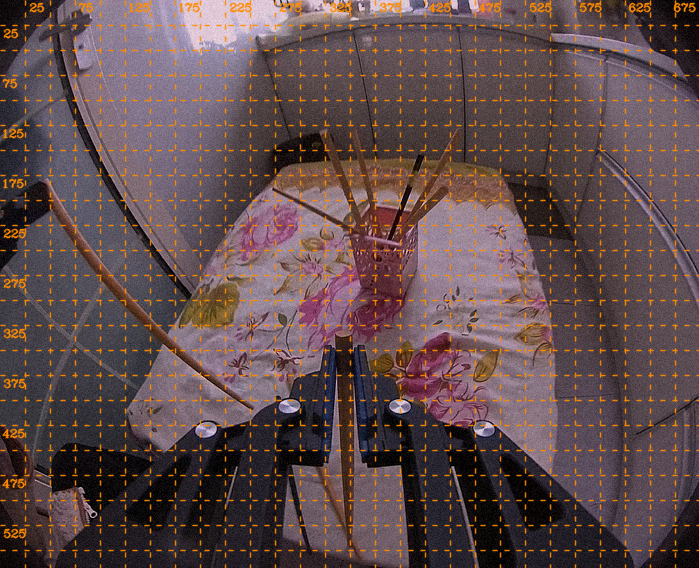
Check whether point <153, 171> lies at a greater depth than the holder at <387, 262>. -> yes
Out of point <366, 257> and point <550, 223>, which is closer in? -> point <366, 257>
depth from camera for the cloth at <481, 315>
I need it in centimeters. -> 32.3
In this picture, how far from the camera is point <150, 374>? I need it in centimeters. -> 34.2
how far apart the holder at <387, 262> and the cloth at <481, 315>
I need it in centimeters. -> 14.4
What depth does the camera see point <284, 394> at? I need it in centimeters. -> 30.4
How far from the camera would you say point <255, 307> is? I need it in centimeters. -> 40.6
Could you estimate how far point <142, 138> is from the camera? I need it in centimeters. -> 44.7
